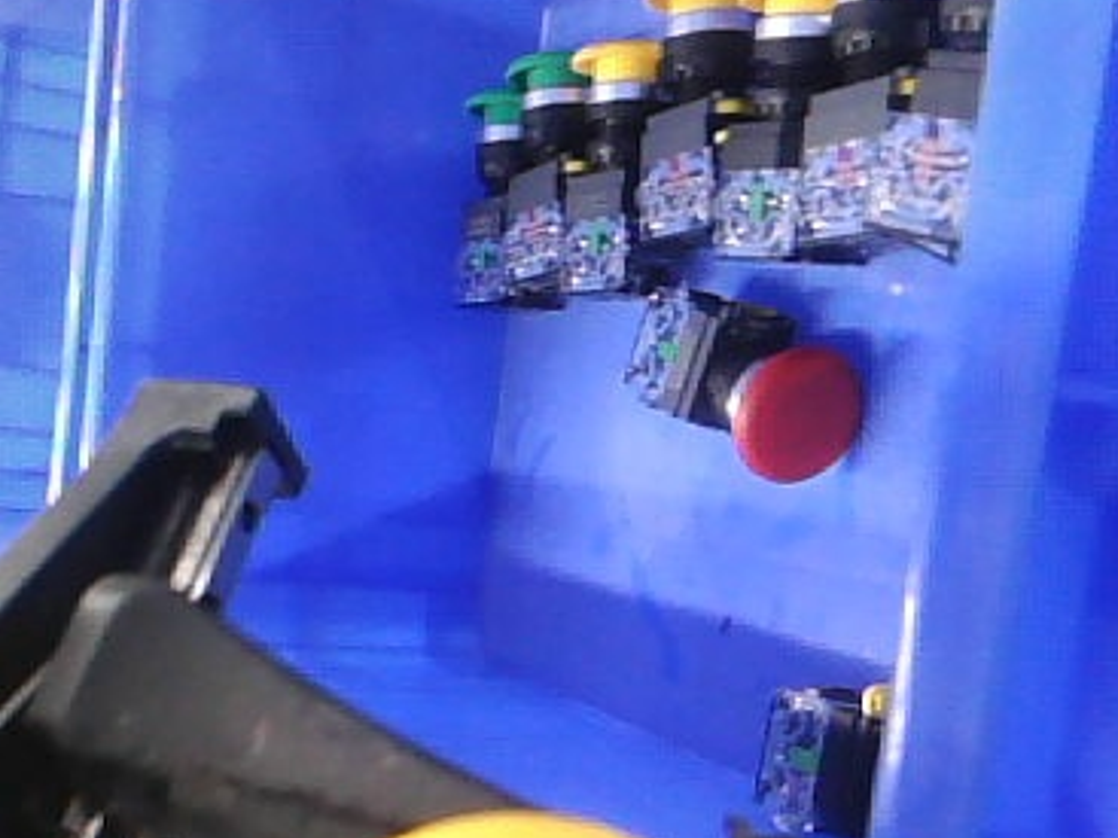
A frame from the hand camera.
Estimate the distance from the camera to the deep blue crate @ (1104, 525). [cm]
16.5
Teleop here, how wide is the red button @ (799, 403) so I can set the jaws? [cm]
3.7
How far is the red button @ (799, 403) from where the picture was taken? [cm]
40.7
